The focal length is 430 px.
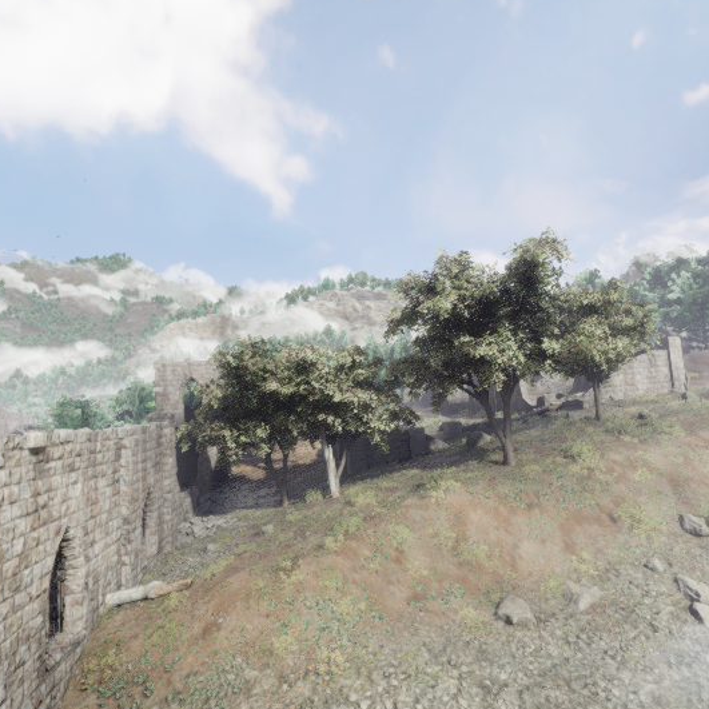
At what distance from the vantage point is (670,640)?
13.4 meters

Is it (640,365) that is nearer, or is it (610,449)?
(610,449)

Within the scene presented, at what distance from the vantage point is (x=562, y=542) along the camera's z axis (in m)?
17.8

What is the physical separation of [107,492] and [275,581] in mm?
6771

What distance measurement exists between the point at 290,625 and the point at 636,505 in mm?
15979

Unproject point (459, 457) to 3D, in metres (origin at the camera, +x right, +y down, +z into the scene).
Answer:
(6.69, 6.66, 27.15)

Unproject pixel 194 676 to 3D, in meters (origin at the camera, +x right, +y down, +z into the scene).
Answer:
(-4.45, 8.96, 11.49)

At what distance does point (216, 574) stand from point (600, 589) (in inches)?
551

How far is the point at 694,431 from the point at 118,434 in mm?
30536

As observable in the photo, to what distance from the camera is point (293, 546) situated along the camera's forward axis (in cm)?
1693

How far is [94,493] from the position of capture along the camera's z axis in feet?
45.6

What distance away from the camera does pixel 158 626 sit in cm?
1281

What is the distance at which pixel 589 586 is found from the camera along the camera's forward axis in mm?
15654

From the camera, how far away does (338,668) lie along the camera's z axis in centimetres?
1179

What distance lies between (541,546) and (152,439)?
1800 cm

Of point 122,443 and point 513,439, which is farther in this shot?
point 513,439

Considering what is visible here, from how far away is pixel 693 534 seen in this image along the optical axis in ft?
59.8

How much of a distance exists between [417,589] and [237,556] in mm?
7254

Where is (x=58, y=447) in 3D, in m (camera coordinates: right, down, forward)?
(-8.49, 2.72, 11.99)

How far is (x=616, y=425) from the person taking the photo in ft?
87.1

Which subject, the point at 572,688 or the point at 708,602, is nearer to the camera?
the point at 572,688

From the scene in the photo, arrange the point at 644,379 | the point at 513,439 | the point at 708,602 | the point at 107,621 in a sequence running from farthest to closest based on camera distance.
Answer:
the point at 644,379, the point at 513,439, the point at 708,602, the point at 107,621

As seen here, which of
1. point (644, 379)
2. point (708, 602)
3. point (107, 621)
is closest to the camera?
point (107, 621)
